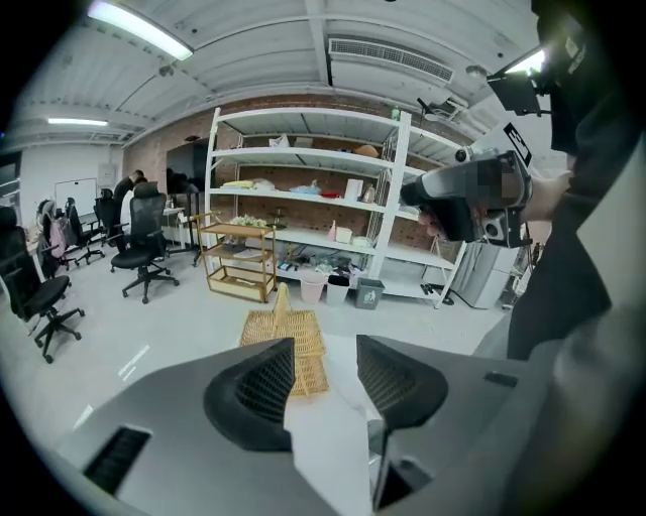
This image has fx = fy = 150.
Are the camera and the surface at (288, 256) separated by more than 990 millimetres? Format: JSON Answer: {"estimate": true}
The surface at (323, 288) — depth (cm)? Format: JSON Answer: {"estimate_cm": 177.3}
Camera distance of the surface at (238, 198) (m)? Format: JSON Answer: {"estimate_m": 1.960}
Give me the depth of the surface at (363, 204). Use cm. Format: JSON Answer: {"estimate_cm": 131.5}
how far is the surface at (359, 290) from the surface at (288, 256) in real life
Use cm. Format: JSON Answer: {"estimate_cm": 103.3}
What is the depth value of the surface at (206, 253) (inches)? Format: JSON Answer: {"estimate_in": 46.5}
